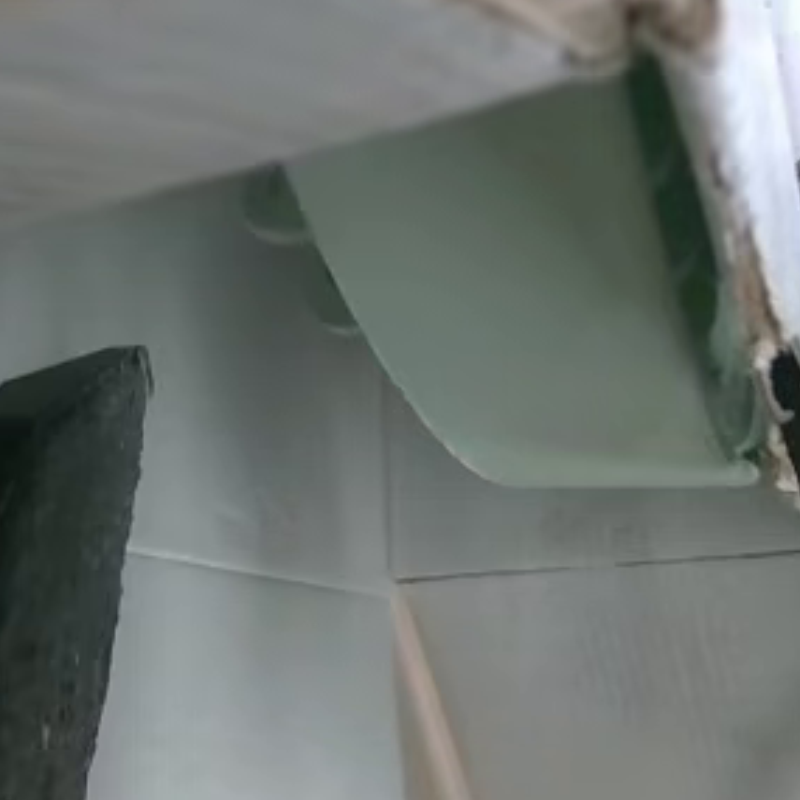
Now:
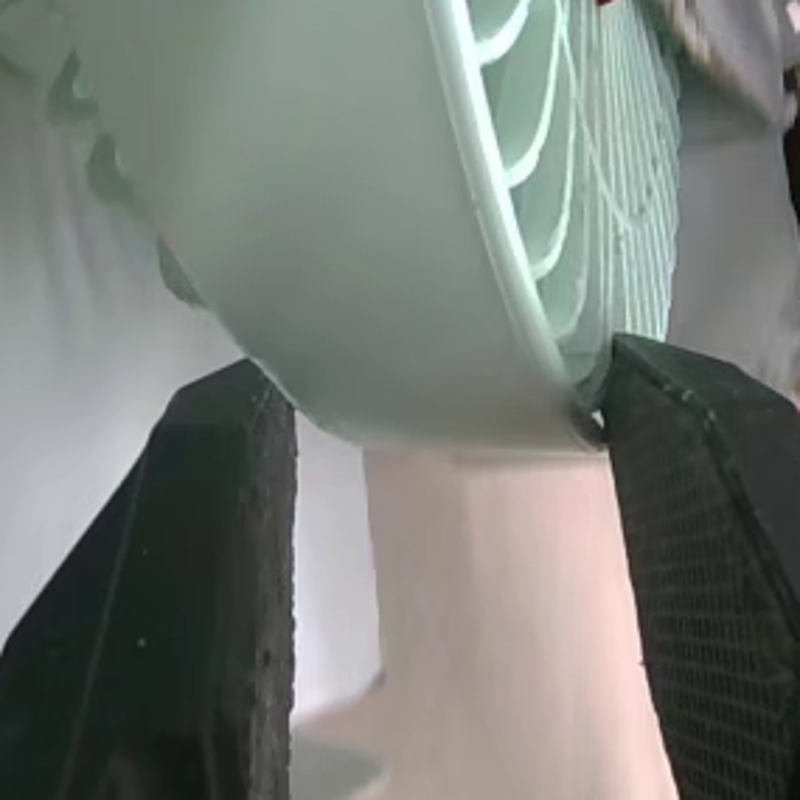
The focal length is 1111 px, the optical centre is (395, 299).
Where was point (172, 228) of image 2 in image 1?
moved
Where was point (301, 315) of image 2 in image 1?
moved
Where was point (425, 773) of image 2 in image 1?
out of view
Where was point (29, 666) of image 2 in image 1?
on the gripper
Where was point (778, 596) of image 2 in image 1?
on the gripper
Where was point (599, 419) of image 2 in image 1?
on the gripper
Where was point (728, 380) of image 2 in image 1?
on the gripper
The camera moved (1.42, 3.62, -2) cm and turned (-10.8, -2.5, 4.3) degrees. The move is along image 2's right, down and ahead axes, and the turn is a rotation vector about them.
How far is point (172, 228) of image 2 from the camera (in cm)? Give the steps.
Match in image 1: it moved, so can't triangulate
Estimated depth ≈ 6.9 cm
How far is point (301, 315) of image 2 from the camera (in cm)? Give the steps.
Match in image 1: it moved, so can't triangulate
Estimated depth ≈ 7.2 cm
